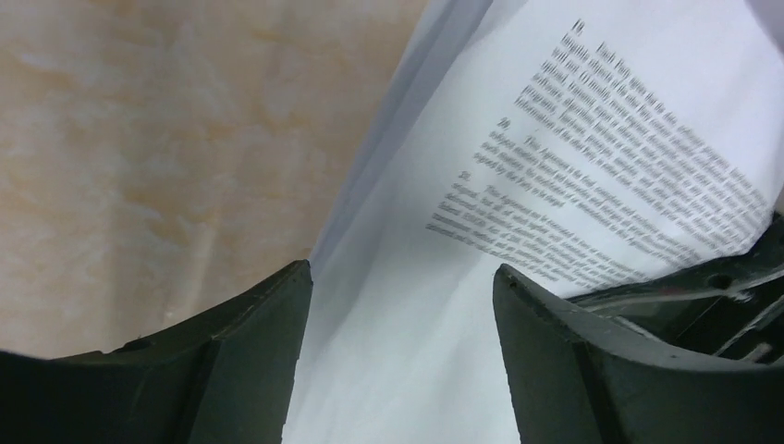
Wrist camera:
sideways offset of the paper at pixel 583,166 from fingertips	7.1 centimetres right
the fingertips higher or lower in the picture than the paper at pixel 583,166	lower
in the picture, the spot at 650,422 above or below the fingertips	below
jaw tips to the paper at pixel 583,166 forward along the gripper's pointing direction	3.4 centimetres
